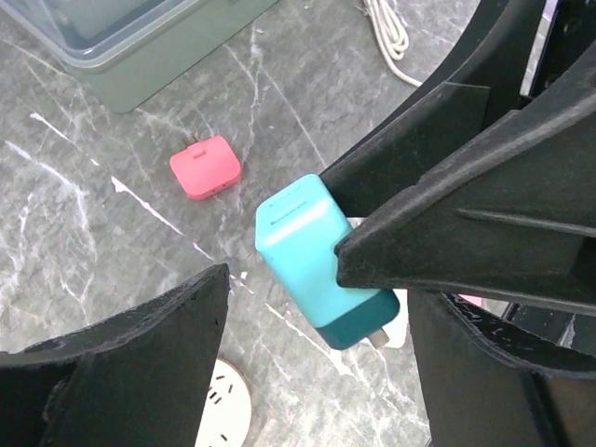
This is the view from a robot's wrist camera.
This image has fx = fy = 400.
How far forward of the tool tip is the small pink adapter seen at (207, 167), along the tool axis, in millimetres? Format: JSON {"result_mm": 240}
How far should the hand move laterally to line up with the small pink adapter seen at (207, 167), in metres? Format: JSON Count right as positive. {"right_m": -0.132}
